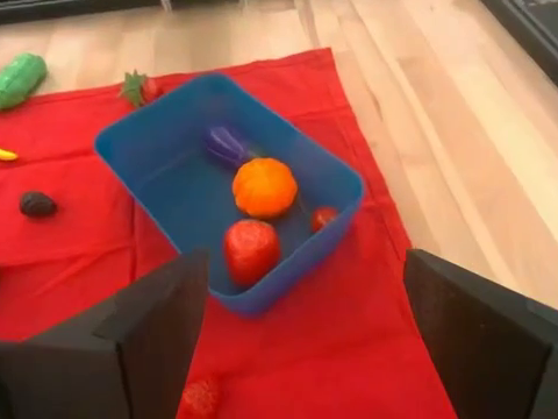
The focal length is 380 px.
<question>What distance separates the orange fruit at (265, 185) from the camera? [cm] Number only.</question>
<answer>30.4</answer>
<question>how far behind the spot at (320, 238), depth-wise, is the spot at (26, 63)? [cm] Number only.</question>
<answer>18.1</answer>
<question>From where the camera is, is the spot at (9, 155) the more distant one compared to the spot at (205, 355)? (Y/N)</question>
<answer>Y.</answer>
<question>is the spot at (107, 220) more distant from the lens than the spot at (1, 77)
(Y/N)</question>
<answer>N.</answer>
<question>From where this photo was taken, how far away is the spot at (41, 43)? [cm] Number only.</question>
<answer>49.9</answer>
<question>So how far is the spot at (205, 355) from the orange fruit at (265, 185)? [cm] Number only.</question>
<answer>13.4</answer>
